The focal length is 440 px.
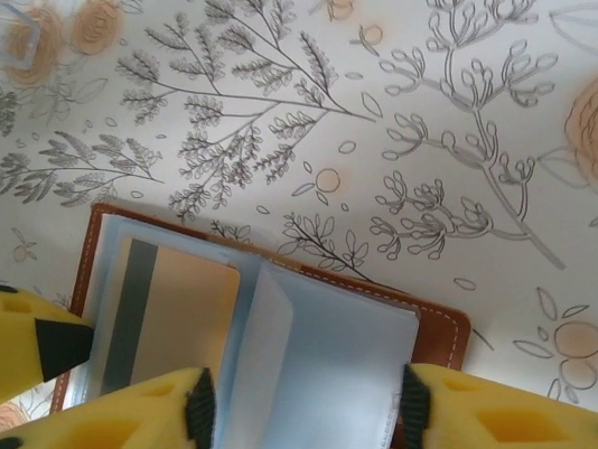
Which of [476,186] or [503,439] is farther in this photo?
[476,186]

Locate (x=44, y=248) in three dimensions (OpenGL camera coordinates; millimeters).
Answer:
(-122, -11, -209)

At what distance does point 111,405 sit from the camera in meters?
0.07

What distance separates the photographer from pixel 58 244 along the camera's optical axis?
8.09 inches

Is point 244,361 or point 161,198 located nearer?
point 244,361

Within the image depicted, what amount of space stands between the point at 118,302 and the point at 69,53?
125 mm

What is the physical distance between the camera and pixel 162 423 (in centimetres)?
6.7

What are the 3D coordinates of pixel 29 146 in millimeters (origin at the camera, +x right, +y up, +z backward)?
(-133, 39, -215)

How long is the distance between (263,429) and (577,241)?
0.11 metres

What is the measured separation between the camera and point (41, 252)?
8.23 inches

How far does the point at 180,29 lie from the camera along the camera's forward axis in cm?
18.6

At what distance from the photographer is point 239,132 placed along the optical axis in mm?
174

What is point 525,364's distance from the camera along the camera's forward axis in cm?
13.4

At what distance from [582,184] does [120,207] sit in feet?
0.58

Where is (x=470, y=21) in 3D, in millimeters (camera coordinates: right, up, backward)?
(58, 68, -144)

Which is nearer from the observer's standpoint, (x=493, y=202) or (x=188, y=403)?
(x=188, y=403)

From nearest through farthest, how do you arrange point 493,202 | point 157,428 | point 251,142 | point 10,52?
1. point 157,428
2. point 493,202
3. point 251,142
4. point 10,52

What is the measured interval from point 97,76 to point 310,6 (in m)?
0.10

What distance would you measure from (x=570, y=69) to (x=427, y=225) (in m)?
0.07

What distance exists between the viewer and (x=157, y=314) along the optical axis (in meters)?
0.17

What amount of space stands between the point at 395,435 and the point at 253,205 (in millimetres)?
94

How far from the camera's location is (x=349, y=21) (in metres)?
0.16

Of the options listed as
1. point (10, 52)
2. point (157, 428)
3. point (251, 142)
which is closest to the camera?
point (157, 428)
